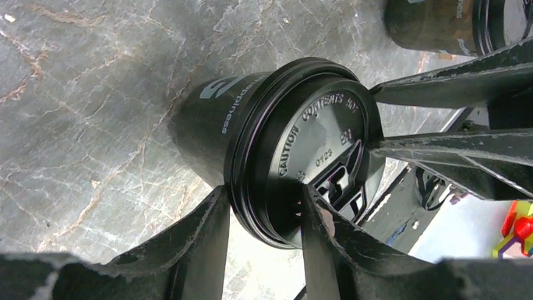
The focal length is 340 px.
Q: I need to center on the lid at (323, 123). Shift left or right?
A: Right
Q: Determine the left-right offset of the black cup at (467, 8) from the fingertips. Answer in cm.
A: Right 14.7 centimeters
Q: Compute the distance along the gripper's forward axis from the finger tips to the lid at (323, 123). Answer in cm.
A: 1.7 centimeters
